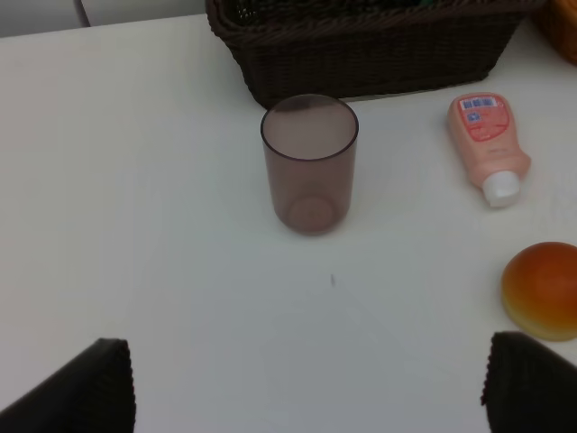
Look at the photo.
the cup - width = 2.4 inches
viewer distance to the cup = 14.1 inches
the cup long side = 4.2 inches
